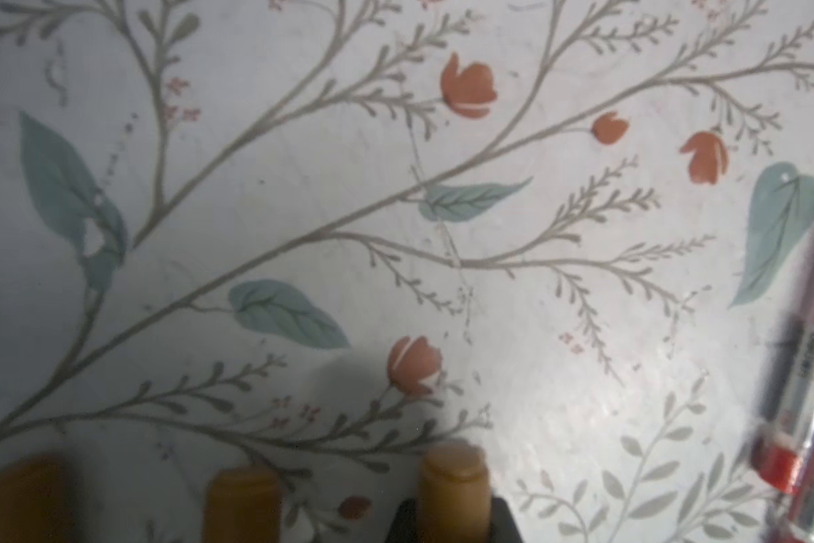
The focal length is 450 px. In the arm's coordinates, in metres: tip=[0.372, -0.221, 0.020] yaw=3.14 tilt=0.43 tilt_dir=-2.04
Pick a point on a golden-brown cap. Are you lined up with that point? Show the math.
Golden-brown cap: pixel (453, 483)
Where the gripper would land: (449, 522)
Offset right in the image ≈ -0.003 m
Offset up in the image ≈ 0.019 m
Image right, in the arm's axes = (cos(yaw), sin(yaw)) = (cos(3.14), sin(3.14)) = (-1.000, 0.002)
Image up, in the arm's axes = (-sin(yaw), cos(yaw)) = (-0.002, -1.000)
Move = offset right · image right + offset up · image up = -0.003 · (-1.000, 0.002) + 0.019 · (-0.002, -1.000) = (0.003, -0.019) m
Goal = tip + move = (0.372, -0.221) + (0.003, -0.019) = (0.375, -0.240) m
Distance to move = √(0.003² + (-0.019)²) = 0.019 m
Lined up (within 0.02 m)? 0.019 < 0.02, so yes
